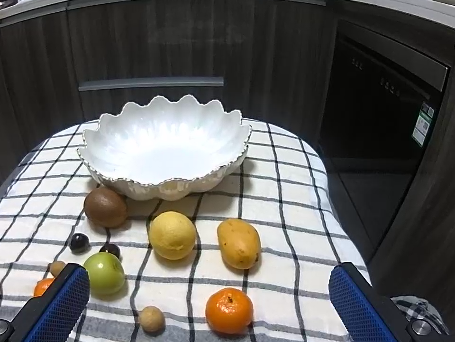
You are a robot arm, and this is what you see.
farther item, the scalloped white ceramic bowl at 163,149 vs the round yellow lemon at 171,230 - the scalloped white ceramic bowl
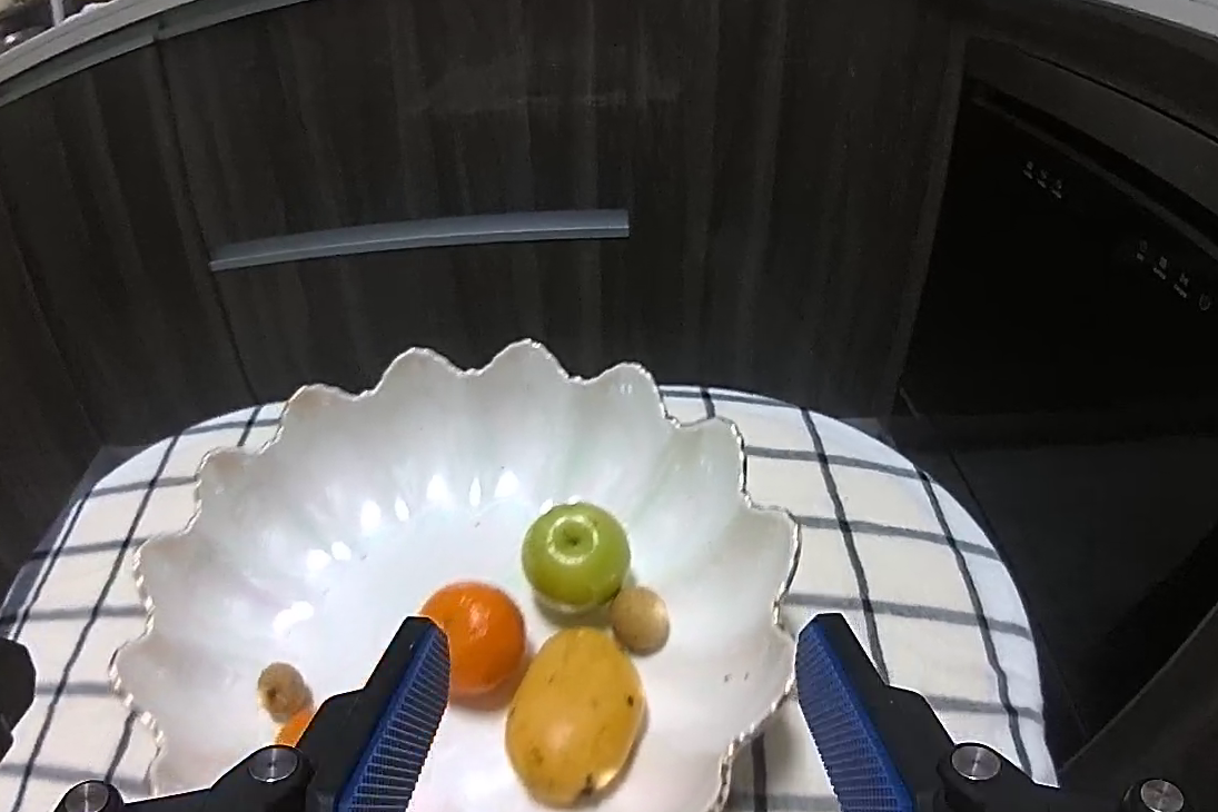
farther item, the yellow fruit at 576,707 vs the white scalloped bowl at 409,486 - the white scalloped bowl
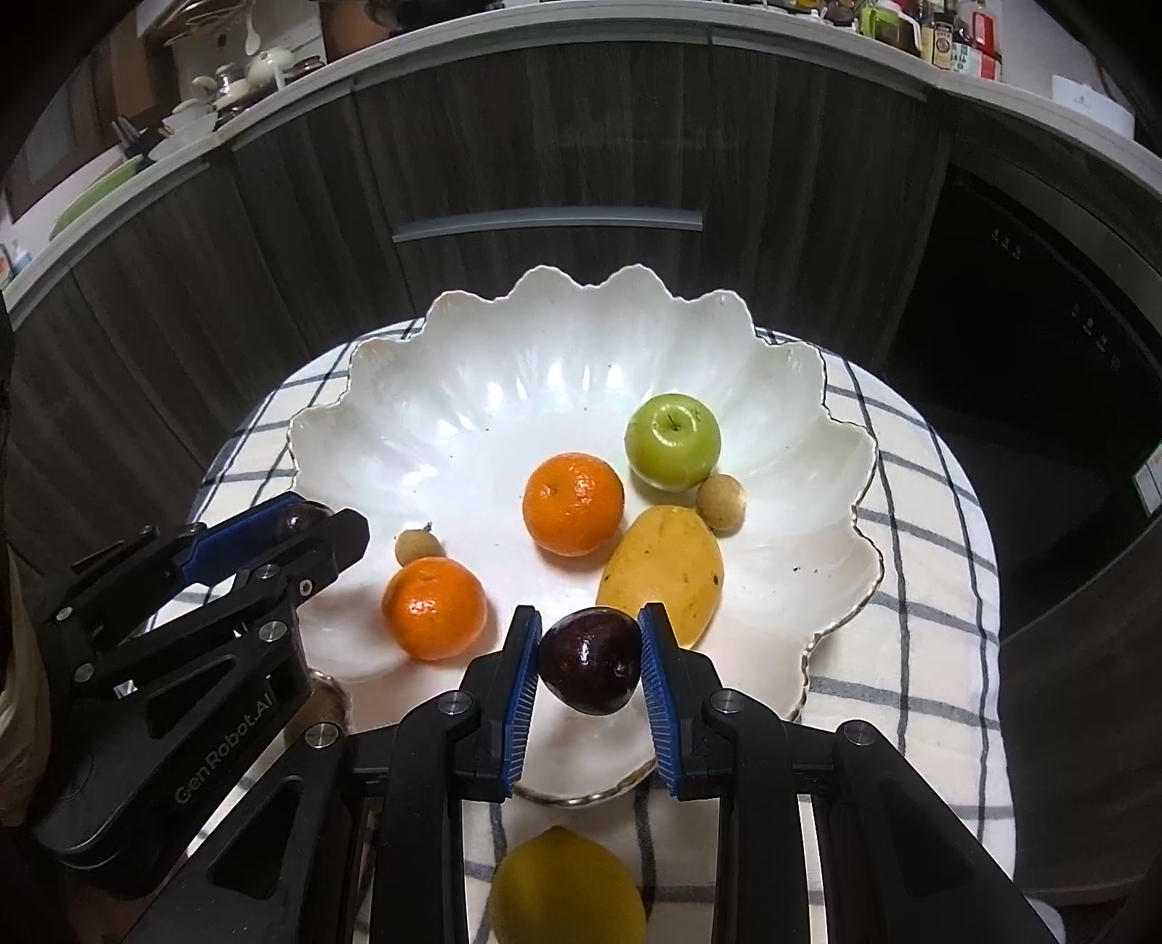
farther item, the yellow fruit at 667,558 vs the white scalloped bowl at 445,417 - the white scalloped bowl
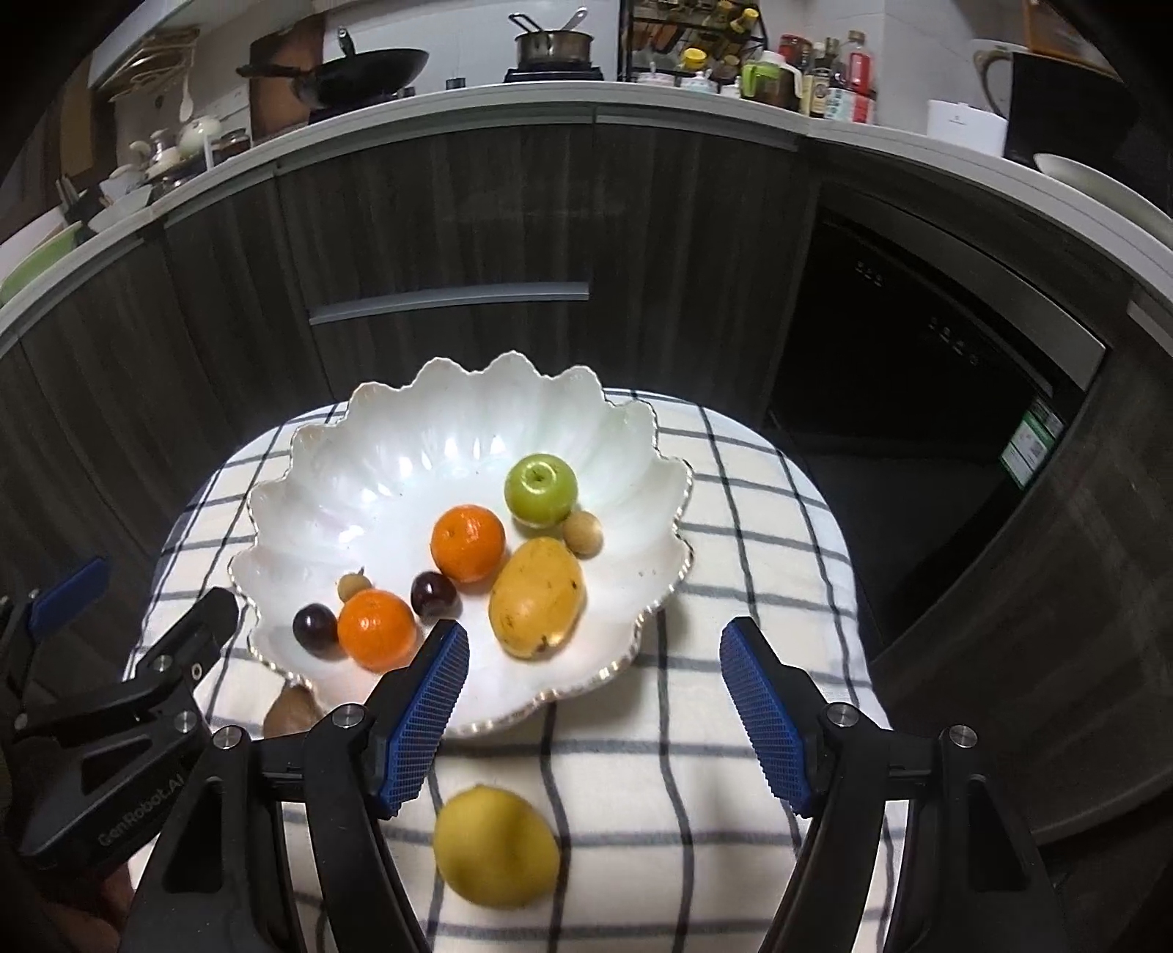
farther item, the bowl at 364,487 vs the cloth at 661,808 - the bowl
